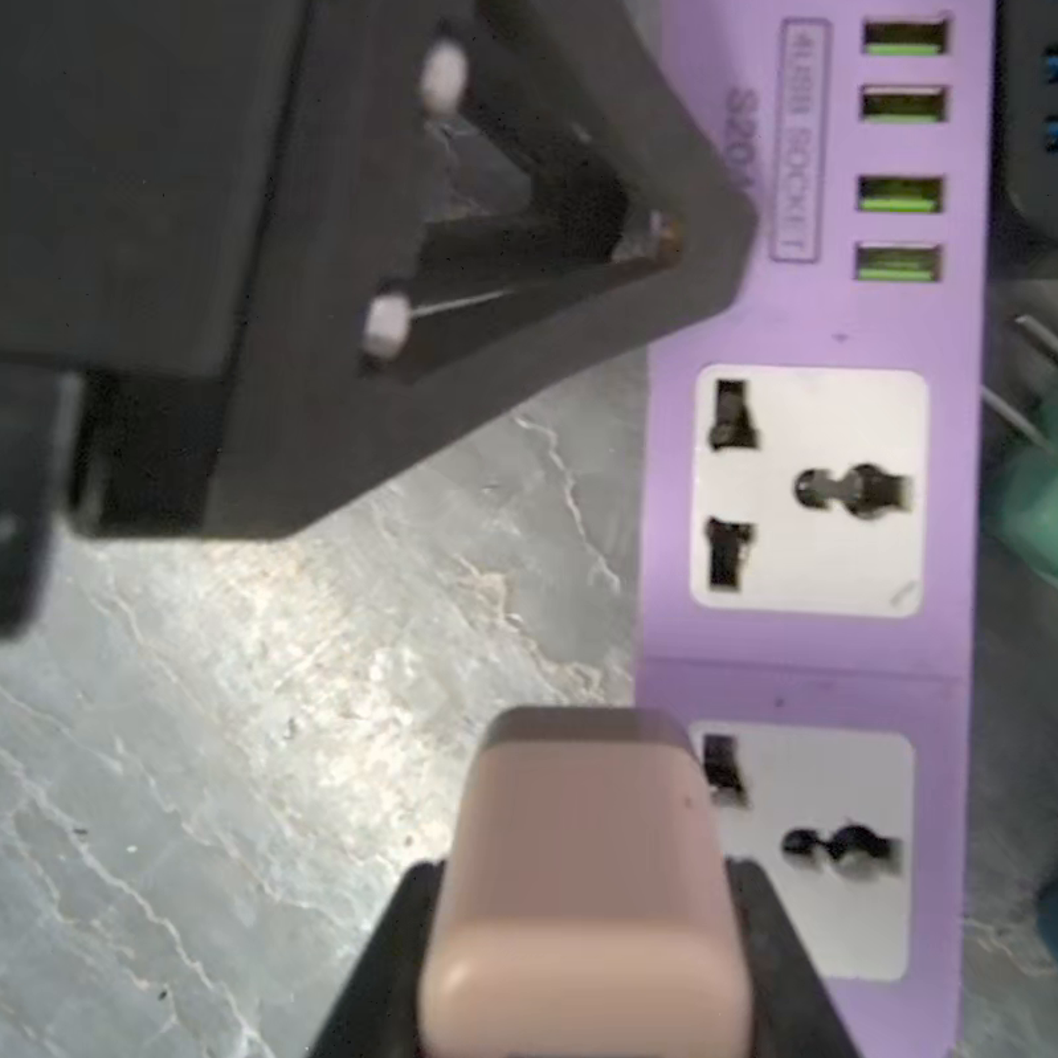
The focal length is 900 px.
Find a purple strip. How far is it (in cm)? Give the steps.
Pixel: (803, 301)
Opposite edges: (642, 497), (978, 508)
Apparent size = sqrt((978 - 642)**2 + (508 - 497)**2) = 336 px
Actual size ~ 4.9 cm
Distance from the camera = focal length * actual size / apparent size = 900 * 4.9 / 336 = 13.1 cm
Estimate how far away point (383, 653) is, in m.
0.17
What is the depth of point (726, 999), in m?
0.07
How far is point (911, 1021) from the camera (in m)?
0.13
